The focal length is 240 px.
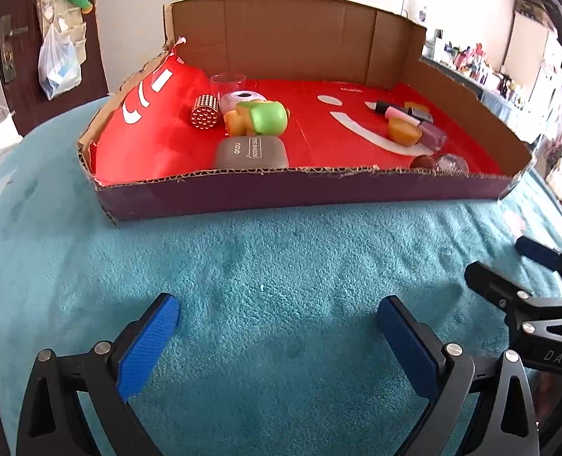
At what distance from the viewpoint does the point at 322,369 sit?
9.3 cm

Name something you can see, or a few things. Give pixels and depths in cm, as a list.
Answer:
- cardboard tray (303,191): 13.0 cm

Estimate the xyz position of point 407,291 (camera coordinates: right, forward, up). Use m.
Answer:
(0.071, 0.120, -0.036)

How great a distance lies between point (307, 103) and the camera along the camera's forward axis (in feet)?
0.828

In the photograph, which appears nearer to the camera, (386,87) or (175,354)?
(175,354)

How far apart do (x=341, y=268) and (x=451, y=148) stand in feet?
0.747

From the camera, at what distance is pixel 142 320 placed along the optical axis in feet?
0.262

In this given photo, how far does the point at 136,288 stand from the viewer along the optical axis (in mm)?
109

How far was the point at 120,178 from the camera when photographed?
0.402 ft

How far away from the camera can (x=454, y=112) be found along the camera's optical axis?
0.225m

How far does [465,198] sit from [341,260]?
150mm

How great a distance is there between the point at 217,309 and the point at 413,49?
1.399ft

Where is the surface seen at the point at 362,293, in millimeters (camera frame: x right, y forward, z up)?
(43, 118, -34)

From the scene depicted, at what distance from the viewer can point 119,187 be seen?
0.103 meters

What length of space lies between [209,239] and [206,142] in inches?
3.93

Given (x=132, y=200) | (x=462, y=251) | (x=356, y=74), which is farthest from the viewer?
(x=356, y=74)

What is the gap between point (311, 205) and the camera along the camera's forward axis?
151 millimetres

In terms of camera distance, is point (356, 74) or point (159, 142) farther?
point (356, 74)
